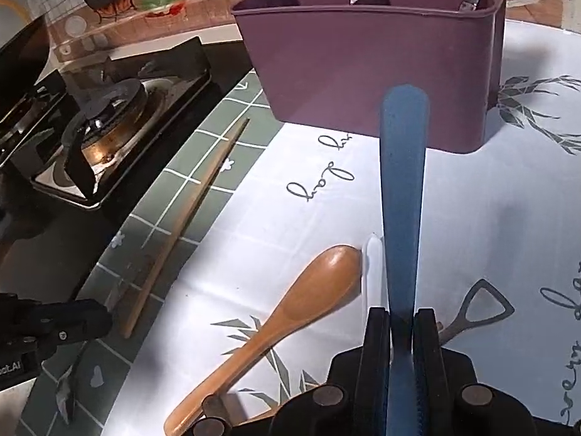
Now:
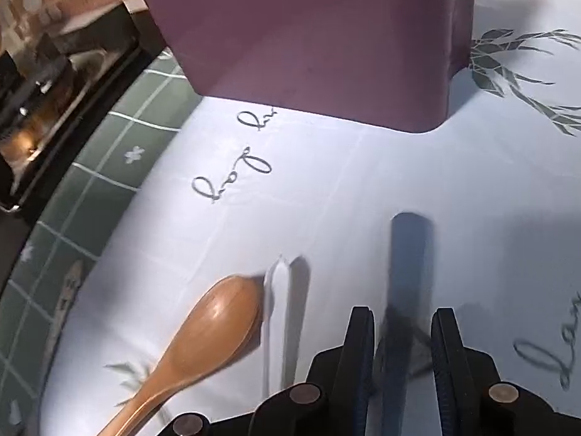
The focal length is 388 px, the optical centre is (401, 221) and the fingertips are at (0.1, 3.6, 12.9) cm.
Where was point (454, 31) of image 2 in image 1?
[490, 83]
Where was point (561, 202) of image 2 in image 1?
[569, 200]
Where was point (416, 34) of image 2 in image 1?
[466, 83]
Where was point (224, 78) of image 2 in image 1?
[301, 108]
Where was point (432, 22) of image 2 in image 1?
[477, 78]
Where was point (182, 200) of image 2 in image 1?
[279, 199]
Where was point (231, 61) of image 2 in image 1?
[308, 96]
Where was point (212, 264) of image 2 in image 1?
[312, 243]
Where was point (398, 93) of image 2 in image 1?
[449, 126]
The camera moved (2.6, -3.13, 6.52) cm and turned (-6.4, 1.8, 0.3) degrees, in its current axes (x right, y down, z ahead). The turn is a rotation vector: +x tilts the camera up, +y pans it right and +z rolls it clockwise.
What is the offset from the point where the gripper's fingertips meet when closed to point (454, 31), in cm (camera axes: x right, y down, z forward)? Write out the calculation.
Same point in image 1: (490, 83)
Lens distortion: too large to triangulate
Depth ≈ 16.6 cm
Right of the camera ≈ 2.5 cm
Down from the camera ≈ -9.0 cm
Offset = (right, down, depth) − fingertips = (2.5, -9.0, 16.6) − (0.1, 3.6, 12.9) = (2.4, -12.6, 3.7) cm
Between the fingers? no
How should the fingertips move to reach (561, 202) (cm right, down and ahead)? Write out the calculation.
Same point in image 1: (569, 200)
Lens distortion: noticeable, but triangulation still works here
Corrected for the turn = (569, 200) rotated by (6.4, -1.8, -0.3) degrees = (556, 156)
Parallax in y = 156 − 202 = -46 px
Pixels from centre = 156 − 221 = -65 px
Depth = (focal length × move down − pixels from centre × move ahead) / parallax = (388 × (-3.13) − (-65) × 6.52) / (-46) = (-1214.44 − (-423.8)) / (-46) = -790.64 / (-46) = 17.2 cm
Right of the camera ≈ 7.6 cm
Down from the camera ≈ -0.9 cm
Offset = (right, down, depth) − fingertips = (7.6, -0.9, 17.2) − (0.1, 3.6, 12.9) = (7.5, -4.5, 4.3) cm
Between the fingers? no
